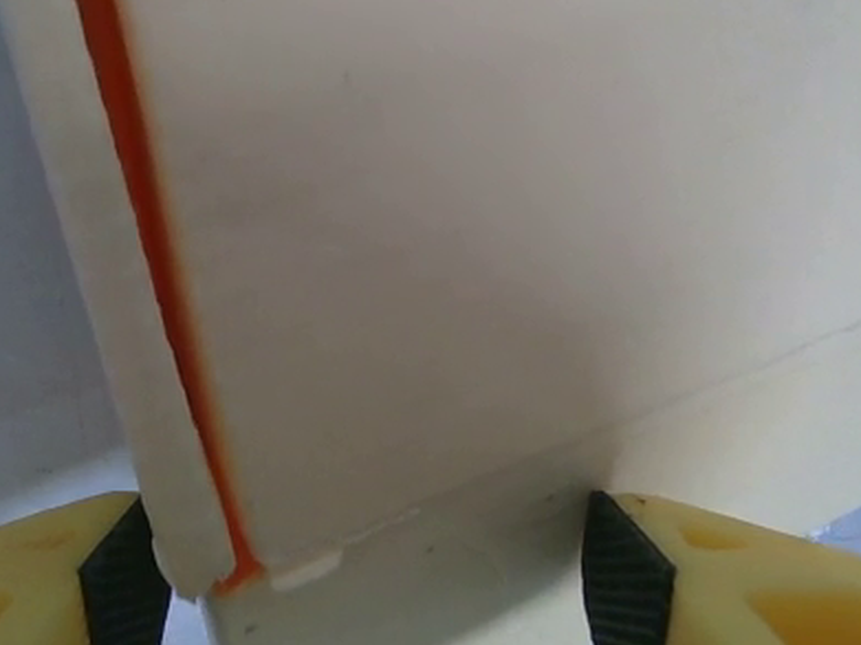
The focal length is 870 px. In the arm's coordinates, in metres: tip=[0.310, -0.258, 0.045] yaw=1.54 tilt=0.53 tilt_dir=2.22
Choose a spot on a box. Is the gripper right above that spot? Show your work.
Box: pixel (560, 78)
Where the gripper would land: (378, 539)
Offset right in the image: about 0.023 m
Offset up in the image: about 0.049 m
Image right, in the arm's axes = (cos(yaw), sin(yaw)) = (cos(1.54), sin(1.54)) = (0.031, 1.000)
Image up, in the arm's axes = (-sin(yaw), cos(yaw)) = (-1.000, 0.031)
Move = offset right * image right + offset up * image up = 0.023 * (0.031, 1.000) + 0.049 * (-1.000, 0.031) = (-0.048, 0.025) m
Target = tip + move = (0.310, -0.258) + (-0.048, 0.025) = (0.262, -0.233) m
Distance to move = sqrt((-0.048)^2 + 0.025^2) = 0.054 m
Lined up (within 0.02 m)? 0.054 >= 0.02, so no
